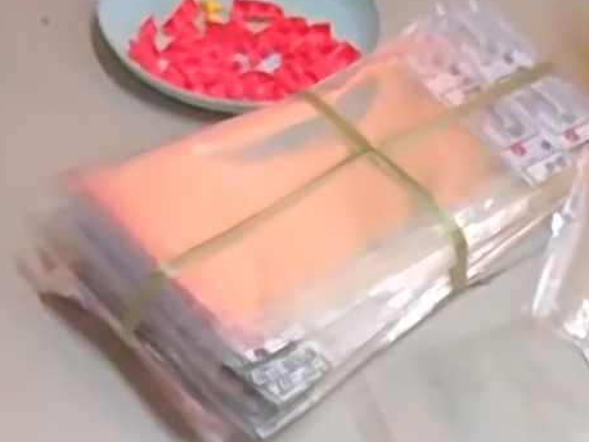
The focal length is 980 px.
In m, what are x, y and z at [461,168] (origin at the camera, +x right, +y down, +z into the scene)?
(0.075, -0.023, 0.440)

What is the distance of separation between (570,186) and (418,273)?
3.84 inches

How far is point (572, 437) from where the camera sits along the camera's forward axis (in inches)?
15.27

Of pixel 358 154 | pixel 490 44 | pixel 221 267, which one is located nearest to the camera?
pixel 221 267

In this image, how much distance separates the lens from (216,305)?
370mm

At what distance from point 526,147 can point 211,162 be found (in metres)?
0.145

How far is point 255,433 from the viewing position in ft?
1.200

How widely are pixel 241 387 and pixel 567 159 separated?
19.3 cm

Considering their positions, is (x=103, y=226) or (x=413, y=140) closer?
(x=103, y=226)

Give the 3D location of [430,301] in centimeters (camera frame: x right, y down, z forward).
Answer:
(5.8, 3.4, 41.7)

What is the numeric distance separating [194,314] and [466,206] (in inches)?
5.36

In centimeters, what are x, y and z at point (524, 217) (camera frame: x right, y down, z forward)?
(10.4, -0.1, 44.1)

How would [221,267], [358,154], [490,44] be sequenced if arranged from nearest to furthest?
[221,267], [358,154], [490,44]

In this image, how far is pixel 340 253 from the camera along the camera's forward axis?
40.0 cm

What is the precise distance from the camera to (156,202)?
0.395m

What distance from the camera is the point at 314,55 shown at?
20.64 inches

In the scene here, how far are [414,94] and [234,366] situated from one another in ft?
0.591

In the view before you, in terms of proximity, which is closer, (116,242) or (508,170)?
(116,242)

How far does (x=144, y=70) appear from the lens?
51.3cm

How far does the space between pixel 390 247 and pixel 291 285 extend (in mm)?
49

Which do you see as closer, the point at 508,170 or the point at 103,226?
the point at 103,226

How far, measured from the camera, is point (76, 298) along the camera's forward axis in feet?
1.311

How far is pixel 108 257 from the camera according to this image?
0.391 meters
